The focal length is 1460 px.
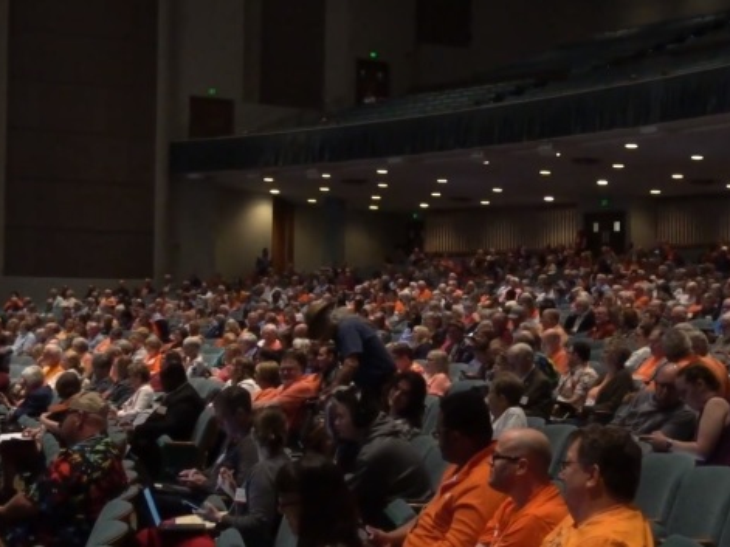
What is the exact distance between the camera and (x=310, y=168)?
2498 centimetres

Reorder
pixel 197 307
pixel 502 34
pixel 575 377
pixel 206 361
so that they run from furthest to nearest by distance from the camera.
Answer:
pixel 502 34 > pixel 197 307 > pixel 206 361 > pixel 575 377

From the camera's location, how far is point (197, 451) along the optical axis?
8413 millimetres

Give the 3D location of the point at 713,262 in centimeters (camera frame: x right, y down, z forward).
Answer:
(458, -14, 1901)

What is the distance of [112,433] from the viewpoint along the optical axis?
28.3ft

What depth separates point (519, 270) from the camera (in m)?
22.4

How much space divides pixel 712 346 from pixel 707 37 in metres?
16.6

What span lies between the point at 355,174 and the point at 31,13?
6.69m

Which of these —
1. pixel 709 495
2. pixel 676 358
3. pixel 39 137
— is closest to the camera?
pixel 709 495

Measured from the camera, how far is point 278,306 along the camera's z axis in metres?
20.7

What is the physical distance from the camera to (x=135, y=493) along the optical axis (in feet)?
19.1

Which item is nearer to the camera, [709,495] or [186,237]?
[709,495]

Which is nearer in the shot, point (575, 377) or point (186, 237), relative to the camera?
point (575, 377)

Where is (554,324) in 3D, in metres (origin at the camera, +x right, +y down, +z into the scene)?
(1.49, 0.40, 11.48)

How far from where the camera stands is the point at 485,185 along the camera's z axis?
27235mm

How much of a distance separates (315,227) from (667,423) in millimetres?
24650

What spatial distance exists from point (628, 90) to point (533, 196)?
10213 millimetres

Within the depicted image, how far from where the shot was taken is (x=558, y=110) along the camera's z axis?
20.0m

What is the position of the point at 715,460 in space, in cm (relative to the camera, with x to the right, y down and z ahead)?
(144, 77, 593)

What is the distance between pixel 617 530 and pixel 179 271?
25.4m

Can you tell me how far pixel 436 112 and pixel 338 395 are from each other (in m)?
16.9

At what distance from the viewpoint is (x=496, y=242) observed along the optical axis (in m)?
31.6

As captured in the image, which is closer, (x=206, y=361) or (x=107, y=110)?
(x=206, y=361)
